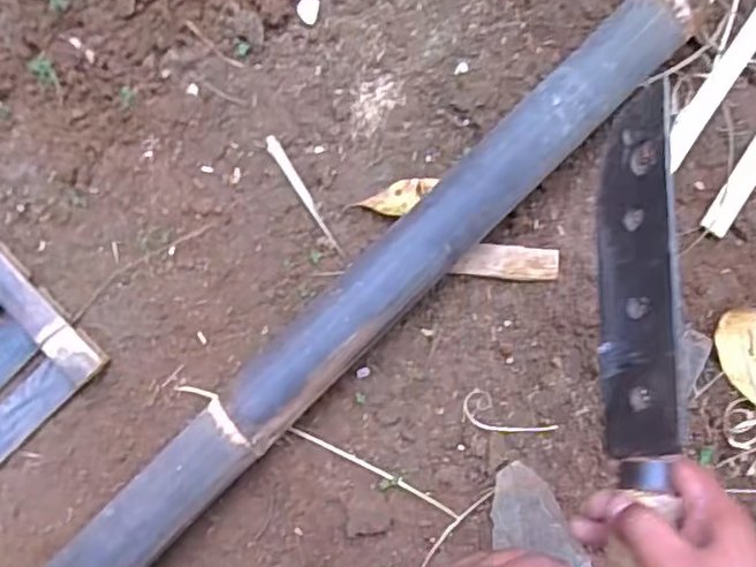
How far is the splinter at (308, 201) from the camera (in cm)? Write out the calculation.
Edge pixels: (267, 136), (336, 252)
Real size ≈ 10.9 cm
Size in the image = sqrt((336 - 267)^2 + (252 - 136)^2) = 135 px
Focal length ≈ 700 px
Distance = focal length * real size / size in the image = 700 * 10.9 / 135 = 56.5 cm
